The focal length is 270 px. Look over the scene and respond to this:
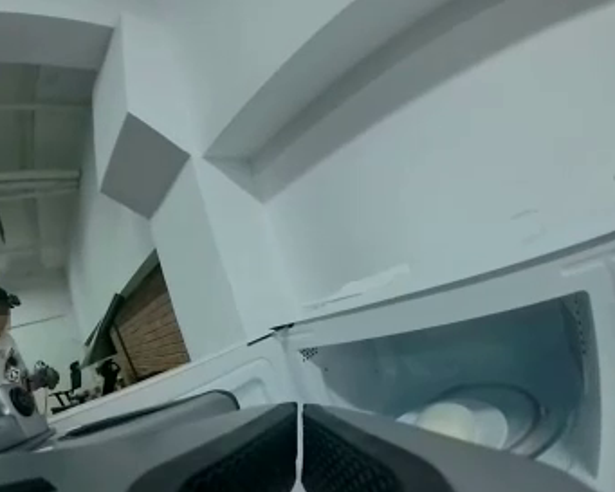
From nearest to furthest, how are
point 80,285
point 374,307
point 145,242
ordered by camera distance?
1. point 374,307
2. point 145,242
3. point 80,285

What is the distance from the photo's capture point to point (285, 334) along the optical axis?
30.6 centimetres

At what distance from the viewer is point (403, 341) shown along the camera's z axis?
19.59 inches

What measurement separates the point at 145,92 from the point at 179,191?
304 mm

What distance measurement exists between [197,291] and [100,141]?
2.199 feet

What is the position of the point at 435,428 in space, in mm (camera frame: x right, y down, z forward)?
(148, 205, 254)

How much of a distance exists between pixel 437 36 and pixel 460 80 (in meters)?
0.11

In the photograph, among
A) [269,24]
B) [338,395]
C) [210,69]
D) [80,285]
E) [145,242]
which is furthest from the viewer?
[80,285]

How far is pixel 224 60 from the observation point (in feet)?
2.07

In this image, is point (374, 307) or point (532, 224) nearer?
point (374, 307)

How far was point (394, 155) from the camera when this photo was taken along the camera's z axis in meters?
0.56

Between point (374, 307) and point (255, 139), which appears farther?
point (255, 139)

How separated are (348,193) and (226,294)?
0.39m

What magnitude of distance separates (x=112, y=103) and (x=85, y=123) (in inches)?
81.44

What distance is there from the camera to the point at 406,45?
1.661 ft

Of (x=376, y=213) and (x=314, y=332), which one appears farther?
(x=376, y=213)

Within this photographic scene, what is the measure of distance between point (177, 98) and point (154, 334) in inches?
61.22

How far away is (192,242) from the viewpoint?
0.75 metres

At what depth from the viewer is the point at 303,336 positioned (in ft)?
0.97

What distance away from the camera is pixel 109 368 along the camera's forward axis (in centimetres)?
231.4

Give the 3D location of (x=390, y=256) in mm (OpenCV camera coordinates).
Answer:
(183, 22, 588)

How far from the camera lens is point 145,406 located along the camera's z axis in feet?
0.62

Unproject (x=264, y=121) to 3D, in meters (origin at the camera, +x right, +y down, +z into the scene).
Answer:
(-0.112, -0.326, 0.684)
